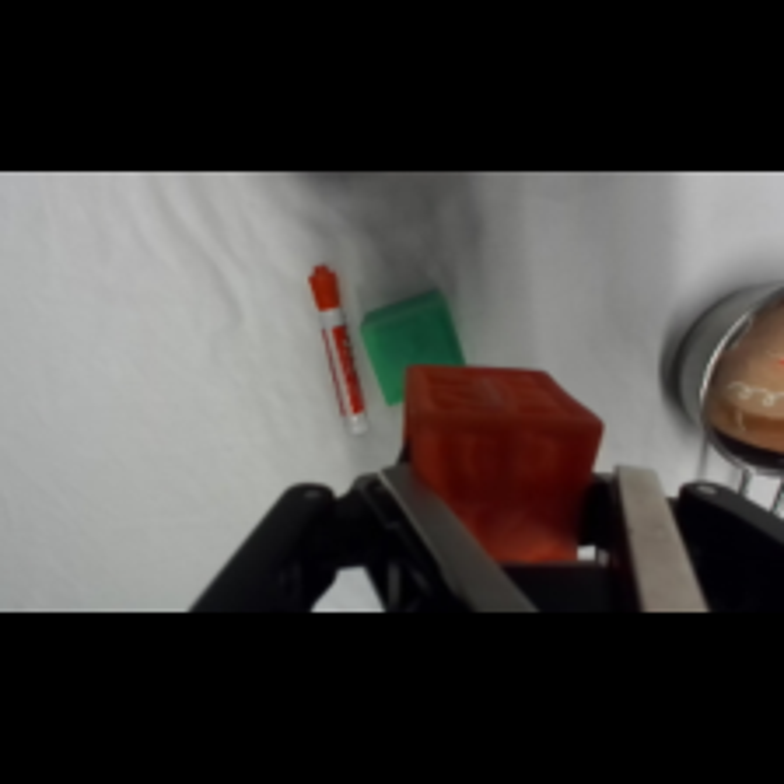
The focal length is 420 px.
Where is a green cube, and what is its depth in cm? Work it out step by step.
Pixel: (414, 334)
Opposite edges: (373, 361), (452, 332)
Size in pixels = √((452 - 373)² + (361 - 332)²) = 84 px
True size ≈ 5.0 cm
Depth = focal length × true size / size in pixels = 420 × 5.0 / 84 = 25.0 cm
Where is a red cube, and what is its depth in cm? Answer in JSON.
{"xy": [502, 460], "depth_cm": 11.3}
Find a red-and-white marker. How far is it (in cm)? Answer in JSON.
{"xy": [337, 344], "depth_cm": 29.3}
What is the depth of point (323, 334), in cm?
29.4
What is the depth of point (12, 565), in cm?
37.4
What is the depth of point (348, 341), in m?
0.299
